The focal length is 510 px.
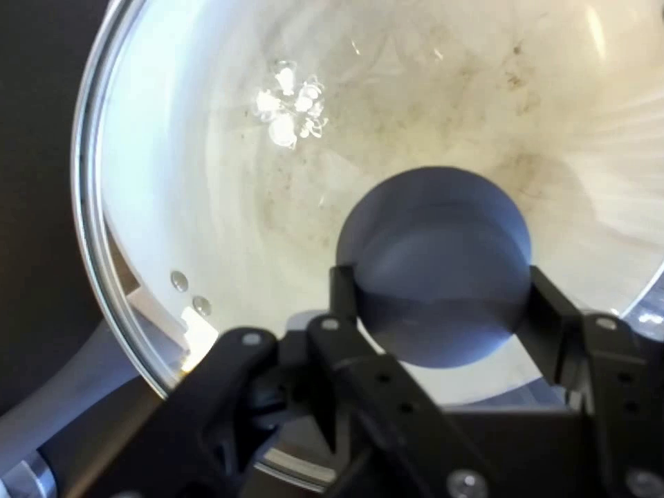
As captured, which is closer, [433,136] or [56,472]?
[433,136]

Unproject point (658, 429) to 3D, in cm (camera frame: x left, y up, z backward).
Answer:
(-5.3, -2.9, -8.1)

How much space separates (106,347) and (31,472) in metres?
0.22

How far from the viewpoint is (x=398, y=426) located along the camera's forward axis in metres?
0.08

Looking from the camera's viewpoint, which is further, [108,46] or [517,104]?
[517,104]

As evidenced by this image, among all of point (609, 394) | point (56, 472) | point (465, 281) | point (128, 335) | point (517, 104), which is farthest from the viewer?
point (56, 472)

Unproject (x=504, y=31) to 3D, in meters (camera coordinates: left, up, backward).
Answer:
(-0.089, 0.112, -0.259)

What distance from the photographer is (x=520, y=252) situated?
15.1 cm

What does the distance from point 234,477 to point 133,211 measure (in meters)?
0.16

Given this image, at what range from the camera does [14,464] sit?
282mm

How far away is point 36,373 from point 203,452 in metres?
0.37

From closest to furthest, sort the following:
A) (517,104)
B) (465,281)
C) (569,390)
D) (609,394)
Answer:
(609,394) < (569,390) < (465,281) < (517,104)

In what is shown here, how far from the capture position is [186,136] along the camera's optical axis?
0.28m

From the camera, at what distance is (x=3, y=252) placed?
1.120 feet

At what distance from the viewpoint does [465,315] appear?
0.485 feet

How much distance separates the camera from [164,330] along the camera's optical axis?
241mm

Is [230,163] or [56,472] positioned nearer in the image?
[230,163]

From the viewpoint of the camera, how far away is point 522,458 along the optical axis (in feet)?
0.28

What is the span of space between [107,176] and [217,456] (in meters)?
0.15

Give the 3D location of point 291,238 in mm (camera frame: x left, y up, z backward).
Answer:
(25, 7, -316)

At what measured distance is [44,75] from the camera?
28.9 cm
